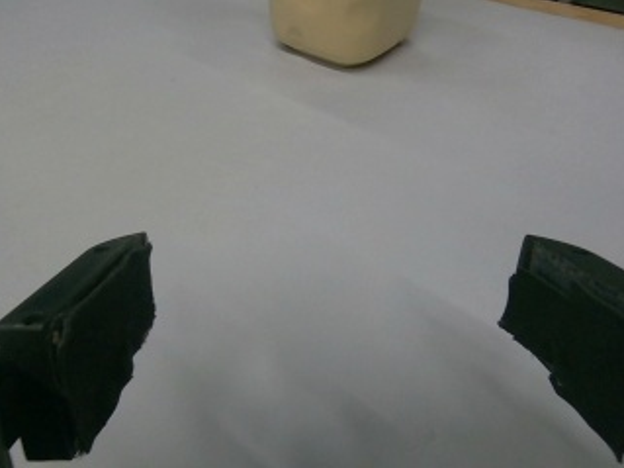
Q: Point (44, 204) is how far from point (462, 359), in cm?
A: About 18.4 centimeters.
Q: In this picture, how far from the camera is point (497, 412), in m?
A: Roughly 0.131 meters.
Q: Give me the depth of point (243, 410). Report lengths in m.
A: Roughly 0.128 meters.
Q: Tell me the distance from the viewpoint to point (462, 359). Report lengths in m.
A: 0.142 meters from the camera.
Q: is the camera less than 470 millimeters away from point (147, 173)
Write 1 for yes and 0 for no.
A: 1
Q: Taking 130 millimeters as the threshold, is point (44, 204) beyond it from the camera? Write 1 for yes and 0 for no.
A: 1
